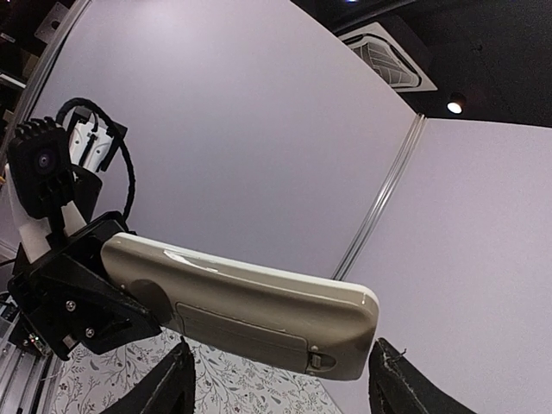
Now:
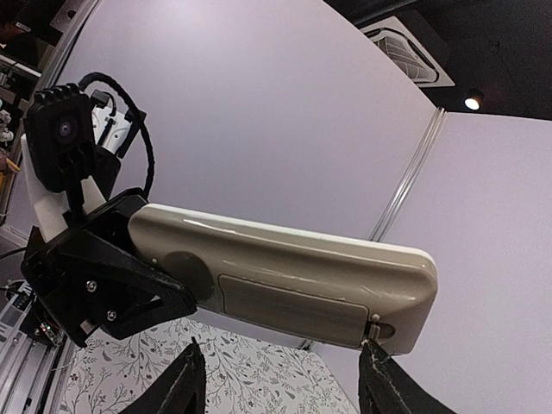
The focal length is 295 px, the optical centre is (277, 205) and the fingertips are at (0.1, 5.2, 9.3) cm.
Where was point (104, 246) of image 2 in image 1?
[81, 270]
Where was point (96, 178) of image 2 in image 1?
[76, 201]
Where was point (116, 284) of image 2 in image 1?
[92, 304]
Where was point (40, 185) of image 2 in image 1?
[23, 211]
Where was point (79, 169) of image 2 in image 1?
[58, 197]
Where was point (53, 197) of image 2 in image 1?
[36, 223]
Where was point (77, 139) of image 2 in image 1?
[55, 169]
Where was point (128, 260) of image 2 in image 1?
[101, 285]
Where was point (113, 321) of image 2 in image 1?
[91, 337]
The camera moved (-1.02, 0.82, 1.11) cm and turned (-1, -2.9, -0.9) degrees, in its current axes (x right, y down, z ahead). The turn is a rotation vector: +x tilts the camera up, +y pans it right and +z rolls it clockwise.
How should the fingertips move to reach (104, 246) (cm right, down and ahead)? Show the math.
Same point in image 1: (81, 270)
Lens distortion: large, but it mostly cancels out here
Corrected for the turn = (81, 270) rotated by (1, 2.9, 0.9) degrees = (102, 260)
Disparity in y = 260 - 246 = 14 px
Pixels from centre = 260 - 205 = 55 px
Depth = (focal length × move down - pixels from centre × move ahead) / disparity = (295 × 0.82 - 55 × 1.11) / 14 = (241.9 - 61.05) / 14 = 180.85 / 14 = 12.9 cm
Right of the camera ≈ -8.6 cm
Down from the camera ≈ 2.0 cm
Offset = (right, down, depth) - fingertips = (-8.6, 2.0, 12.9) - (0.1, 5.2, 9.3) = (-8.7, -3.2, 3.6) cm
Would closing now pinch that exact spot? no
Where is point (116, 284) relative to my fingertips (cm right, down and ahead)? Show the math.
Same point in image 1: (92, 304)
Lens distortion: too large to triangulate
Depth by eye ≈ 13.5 cm
Right of the camera ≈ -8.5 cm
Down from the camera ≈ 4.1 cm
Offset = (right, down, depth) - fingertips = (-8.5, 4.1, 13.5) - (0.1, 5.2, 9.3) = (-8.6, -1.1, 4.2) cm
Would closing now pinch that exact spot? no
